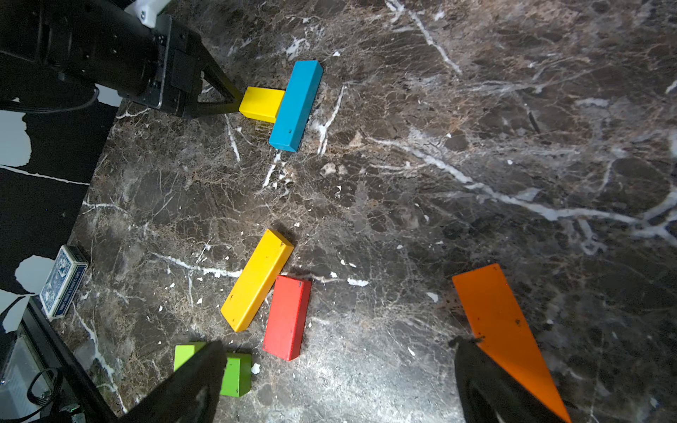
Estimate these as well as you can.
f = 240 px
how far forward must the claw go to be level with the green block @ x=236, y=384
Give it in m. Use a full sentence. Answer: The forward offset of the green block @ x=236, y=384 from the gripper's fingertips along the gripper's pointing direction is 0.063 m.
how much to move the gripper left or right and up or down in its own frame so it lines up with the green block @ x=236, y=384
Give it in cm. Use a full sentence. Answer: The sideways and vertical offset from the gripper's axis to the green block @ x=236, y=384 is 8.8 cm to the left and 12.8 cm down.
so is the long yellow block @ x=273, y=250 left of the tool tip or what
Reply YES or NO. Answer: YES
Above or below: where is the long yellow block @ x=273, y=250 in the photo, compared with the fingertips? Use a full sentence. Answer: In the photo, the long yellow block @ x=273, y=250 is above the fingertips.
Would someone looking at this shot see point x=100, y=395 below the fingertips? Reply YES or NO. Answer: YES.
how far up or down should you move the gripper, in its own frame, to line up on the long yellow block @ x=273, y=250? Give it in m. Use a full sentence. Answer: In gripper coordinates, the vertical correction needed to align with the long yellow block @ x=273, y=250 is 0.036 m down.
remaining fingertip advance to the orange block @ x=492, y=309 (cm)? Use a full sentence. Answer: The axial distance from the jaws to the orange block @ x=492, y=309 is 4.5 cm.
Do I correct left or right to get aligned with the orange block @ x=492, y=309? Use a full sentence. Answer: With the gripper as reference, the orange block @ x=492, y=309 sits to the right.
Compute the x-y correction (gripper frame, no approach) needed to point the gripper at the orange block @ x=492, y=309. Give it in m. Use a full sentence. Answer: The in-plane displacement from the gripper axis to the orange block @ x=492, y=309 amounts to 0.095 m to the right and 0.024 m down.
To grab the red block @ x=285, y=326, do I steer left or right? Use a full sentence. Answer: Aligning the TCP with the red block @ x=285, y=326 requires a shift to the left.
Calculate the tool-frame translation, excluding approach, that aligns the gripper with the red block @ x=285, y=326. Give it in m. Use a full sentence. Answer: To line the gripper up with the red block @ x=285, y=326 in its own frame, it should move 0.043 m to the left and 0.078 m down.
